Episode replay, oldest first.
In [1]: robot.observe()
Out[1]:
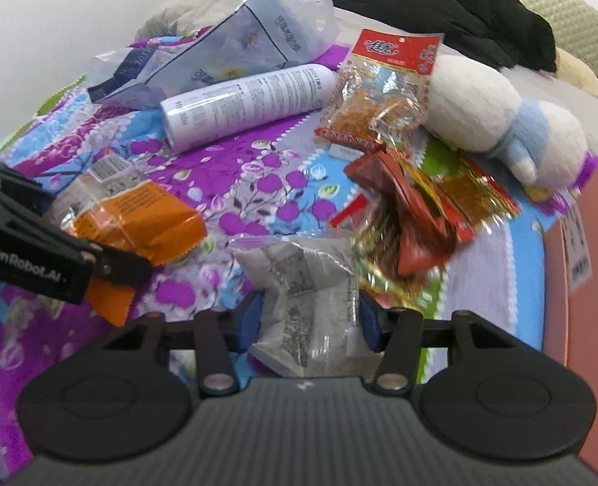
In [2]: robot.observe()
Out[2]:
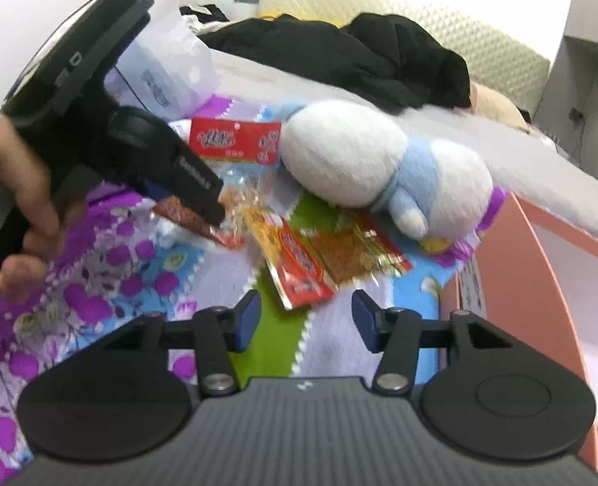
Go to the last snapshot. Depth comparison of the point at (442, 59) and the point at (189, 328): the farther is the point at (442, 59).
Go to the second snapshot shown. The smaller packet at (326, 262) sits 25.5 centimetres from the camera.
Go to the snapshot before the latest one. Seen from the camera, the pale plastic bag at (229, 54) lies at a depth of 24.7 centimetres.
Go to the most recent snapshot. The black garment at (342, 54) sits 50.6 centimetres from the camera.
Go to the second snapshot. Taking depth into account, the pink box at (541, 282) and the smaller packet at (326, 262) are 17.4 centimetres apart.
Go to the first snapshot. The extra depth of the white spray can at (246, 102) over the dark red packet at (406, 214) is 6.6 centimetres.
